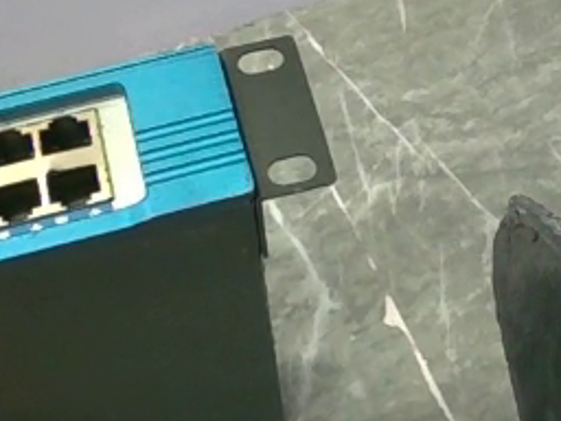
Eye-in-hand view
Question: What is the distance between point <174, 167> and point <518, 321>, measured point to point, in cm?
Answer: about 10.6 cm

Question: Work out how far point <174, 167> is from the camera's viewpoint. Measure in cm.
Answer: about 22.2 cm

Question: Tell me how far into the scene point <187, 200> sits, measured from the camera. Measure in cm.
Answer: about 21.8 cm

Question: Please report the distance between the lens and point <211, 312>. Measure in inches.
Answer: about 11.4 in

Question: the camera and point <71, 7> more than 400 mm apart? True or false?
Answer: true

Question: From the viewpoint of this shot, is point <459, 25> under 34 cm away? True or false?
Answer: false

